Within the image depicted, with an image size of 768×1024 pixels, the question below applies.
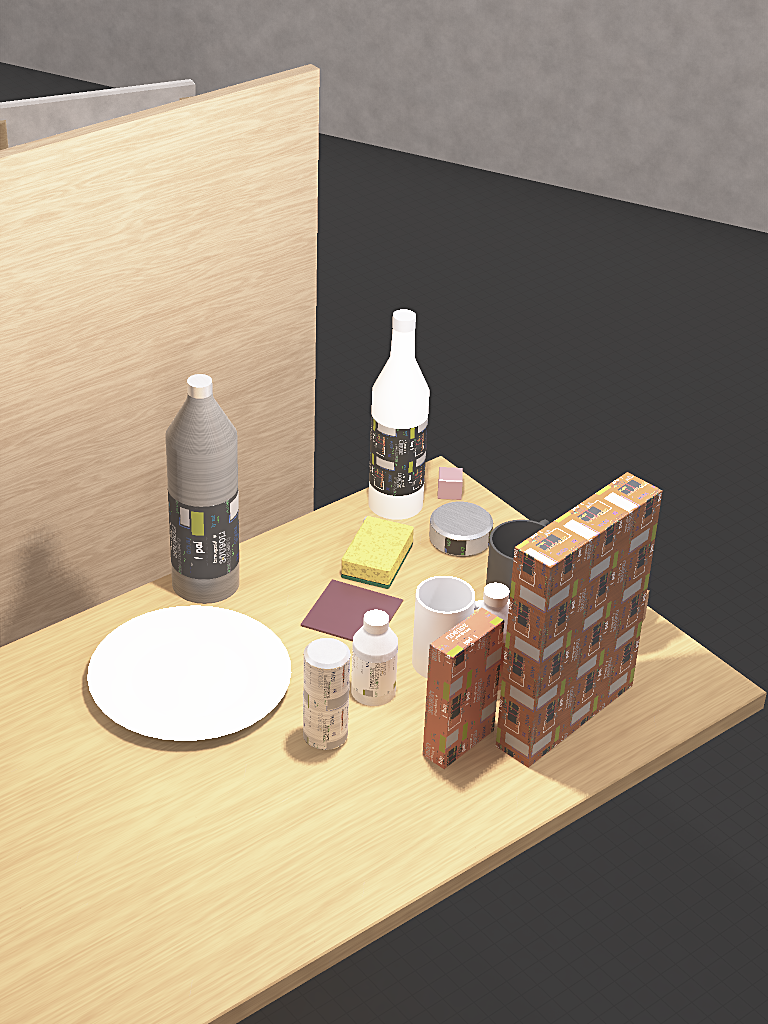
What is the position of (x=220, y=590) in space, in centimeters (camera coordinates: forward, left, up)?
(234.8, 20.9, -10.1)

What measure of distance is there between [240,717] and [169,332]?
0.69m

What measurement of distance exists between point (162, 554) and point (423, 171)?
2719 mm

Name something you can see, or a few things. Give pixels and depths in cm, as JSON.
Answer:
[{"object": "block", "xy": [450, 483], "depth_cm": 253.6}, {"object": "can", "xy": [326, 693], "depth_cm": 208.7}]

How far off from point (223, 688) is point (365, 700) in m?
0.17

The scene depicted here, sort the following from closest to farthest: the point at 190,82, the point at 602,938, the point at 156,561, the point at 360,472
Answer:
the point at 156,561, the point at 602,938, the point at 190,82, the point at 360,472

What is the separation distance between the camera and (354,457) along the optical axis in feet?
13.57

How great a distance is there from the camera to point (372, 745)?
7.069ft

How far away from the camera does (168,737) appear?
2131 millimetres

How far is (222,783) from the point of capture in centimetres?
209.6

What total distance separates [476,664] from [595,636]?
0.15m

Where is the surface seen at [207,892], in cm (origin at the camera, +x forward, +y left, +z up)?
(196.5, 18.9, -40.8)

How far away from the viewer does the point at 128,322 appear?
256.6cm

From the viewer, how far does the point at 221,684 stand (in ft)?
7.30

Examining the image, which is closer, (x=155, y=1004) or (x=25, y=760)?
(x=155, y=1004)

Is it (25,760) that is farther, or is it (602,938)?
(602,938)

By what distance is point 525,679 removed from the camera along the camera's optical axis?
2066 mm

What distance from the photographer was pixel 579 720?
7.157ft
